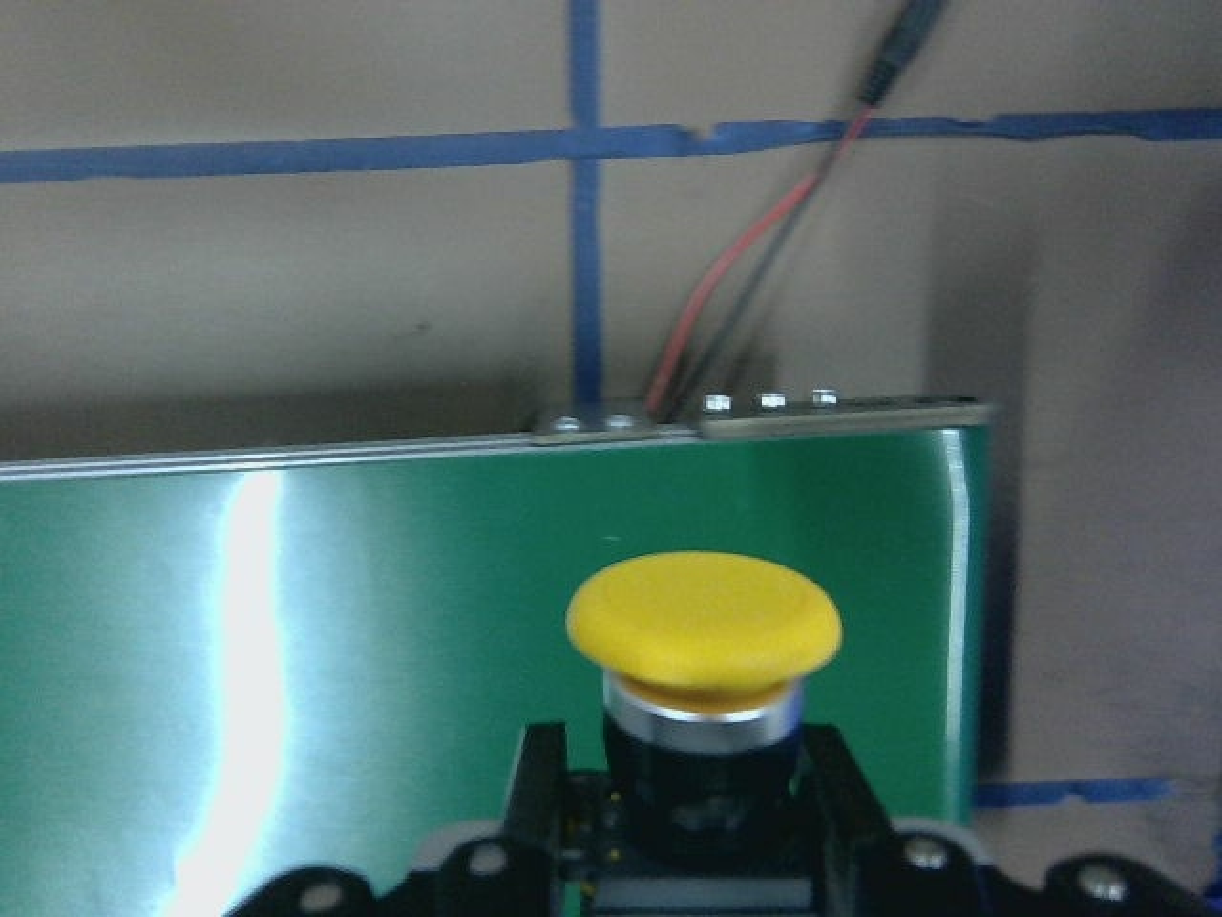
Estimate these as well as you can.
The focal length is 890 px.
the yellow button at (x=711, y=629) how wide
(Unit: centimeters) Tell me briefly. A grasp on the yellow button at (x=711, y=629) requires a jaw opening of about 4.3cm.
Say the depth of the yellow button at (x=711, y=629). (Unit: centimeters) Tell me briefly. From where the picture was taken, the yellow button at (x=711, y=629) is about 13.4cm away.
